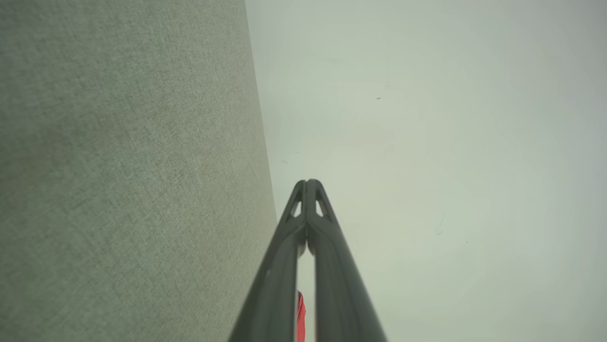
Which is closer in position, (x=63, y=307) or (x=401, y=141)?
(x=63, y=307)

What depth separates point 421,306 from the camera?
78.5 centimetres

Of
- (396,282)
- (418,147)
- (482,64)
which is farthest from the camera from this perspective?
(396,282)

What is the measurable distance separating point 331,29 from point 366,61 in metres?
0.11

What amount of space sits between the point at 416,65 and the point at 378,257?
21.73 inches

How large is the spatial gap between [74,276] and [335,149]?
1.868ft

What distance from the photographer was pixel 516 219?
2.006 ft

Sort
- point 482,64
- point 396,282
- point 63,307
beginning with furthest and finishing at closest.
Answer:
point 396,282
point 482,64
point 63,307

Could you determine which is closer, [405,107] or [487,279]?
[405,107]

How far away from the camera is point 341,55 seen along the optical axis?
0.52 meters

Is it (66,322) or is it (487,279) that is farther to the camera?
(487,279)

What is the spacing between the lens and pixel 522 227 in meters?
0.62

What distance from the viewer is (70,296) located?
0.12m

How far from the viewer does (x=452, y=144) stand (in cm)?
55.6

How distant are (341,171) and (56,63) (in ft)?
1.96

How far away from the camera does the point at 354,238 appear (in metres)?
0.73

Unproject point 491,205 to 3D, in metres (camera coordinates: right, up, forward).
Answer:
(0.504, -0.067, 0.601)

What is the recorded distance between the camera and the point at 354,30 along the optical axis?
0.49 m

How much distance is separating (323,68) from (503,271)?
32.22 inches

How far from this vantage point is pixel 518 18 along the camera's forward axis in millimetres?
410

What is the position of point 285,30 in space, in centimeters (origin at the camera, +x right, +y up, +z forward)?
(-4.2, 33.0, 49.4)

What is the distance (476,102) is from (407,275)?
0.54 meters

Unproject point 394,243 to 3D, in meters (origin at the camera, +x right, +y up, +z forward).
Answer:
(0.273, -0.191, 0.694)
